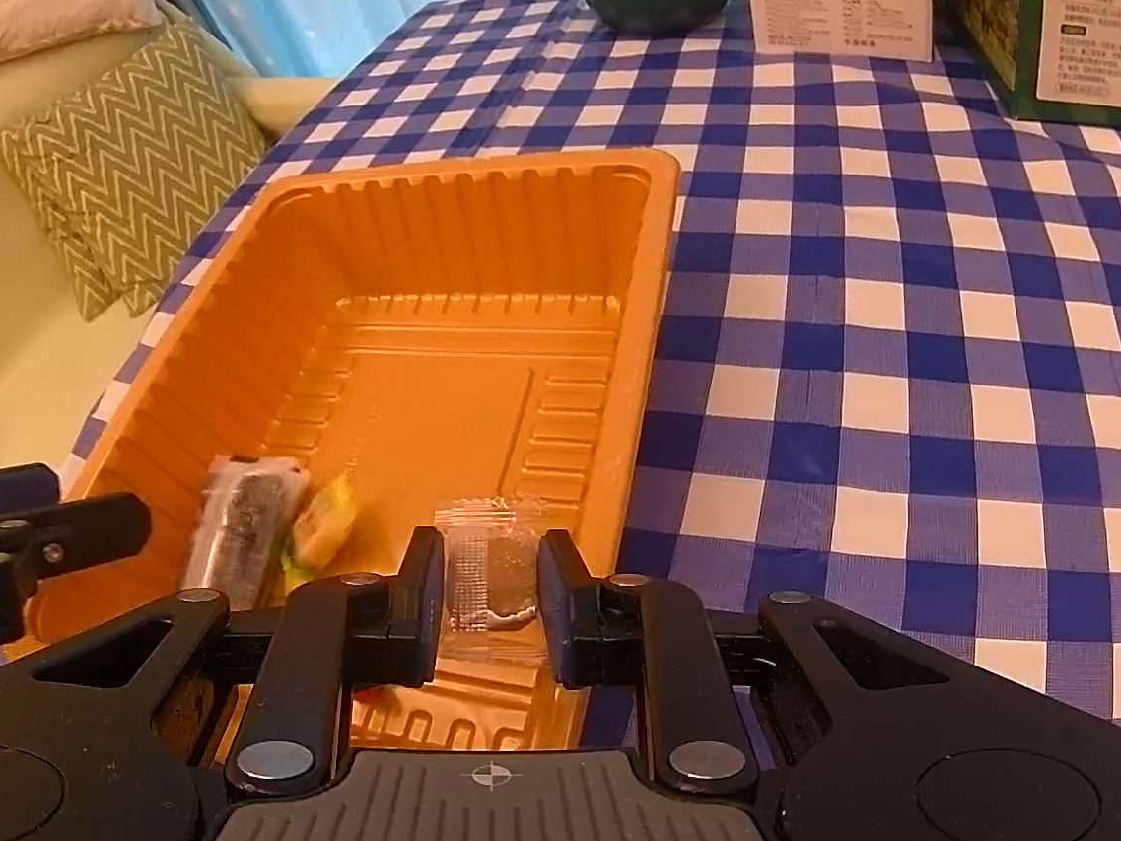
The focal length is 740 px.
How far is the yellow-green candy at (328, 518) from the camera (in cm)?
30.0
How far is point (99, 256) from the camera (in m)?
1.08
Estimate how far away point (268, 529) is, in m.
0.28
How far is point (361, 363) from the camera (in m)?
0.36
